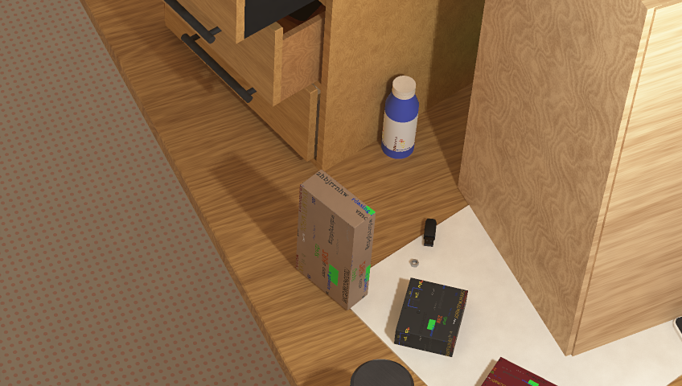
**Give the depth of the box at (430, 317) relative to the camera.
[A] 0.7 m [B] 2.4 m [C] 4.5 m [D] 1.3 m**
B

**Can you tell me whether the USB stick at (429, 232) or the surface at (6, 111) is closer to the camera?
[A] the USB stick at (429, 232) [B] the surface at (6, 111)**
A

**Compute the depth of the bottle at (400, 119) in camera coordinates.
[A] 6.8 m [B] 4.2 m [C] 2.6 m [D] 1.6 m**
C

**Estimate the camera's range to the surface at (28, 277).
[A] 2.5 m [B] 3.6 m**
B

